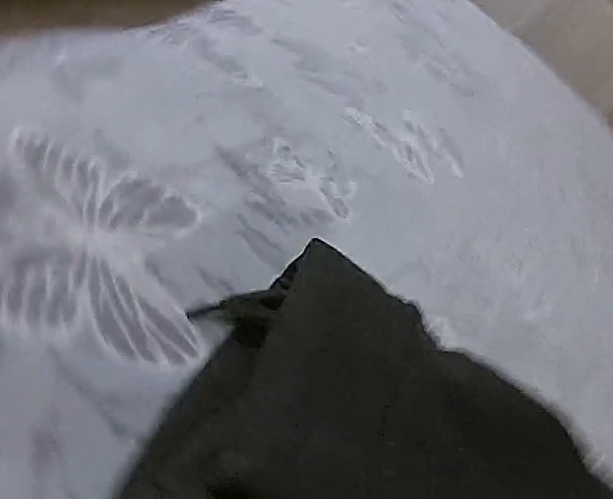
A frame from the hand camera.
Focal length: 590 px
depth reading for the spot at (200, 177)	12.6in
the spot at (454, 128) depth from viewpoint	23.8in
the spot at (589, 29) distance to camera	70.5in
the spot at (387, 65) distance from viewpoint	24.5in
